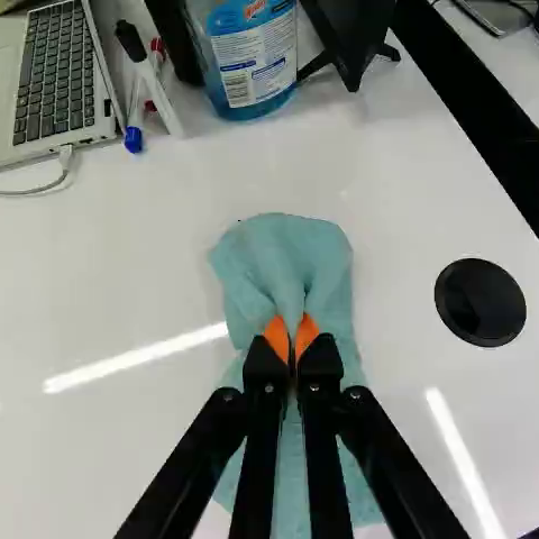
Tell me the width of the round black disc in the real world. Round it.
0.09 metres
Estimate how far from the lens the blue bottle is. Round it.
0.28 metres
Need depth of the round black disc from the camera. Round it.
0.27 metres
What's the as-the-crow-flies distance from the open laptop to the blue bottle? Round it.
0.29 metres
